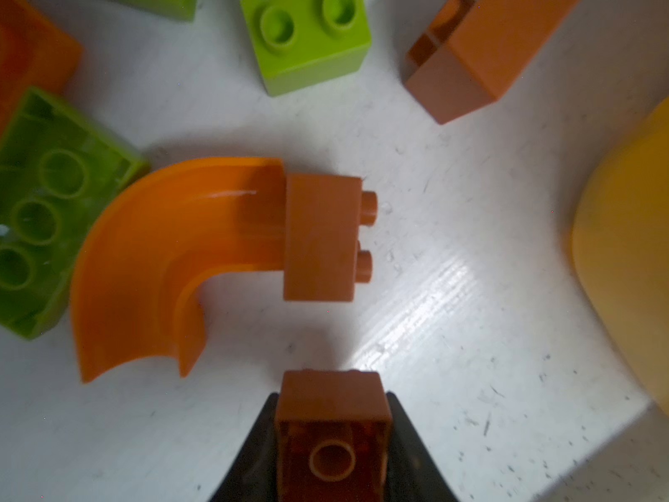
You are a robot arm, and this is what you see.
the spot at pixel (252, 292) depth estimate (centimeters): 10.6
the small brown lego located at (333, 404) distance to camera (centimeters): 8.2
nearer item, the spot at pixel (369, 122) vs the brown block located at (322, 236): brown block located at (322, 236)
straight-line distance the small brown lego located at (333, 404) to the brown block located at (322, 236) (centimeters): 4.5
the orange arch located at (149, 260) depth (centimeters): 8.9
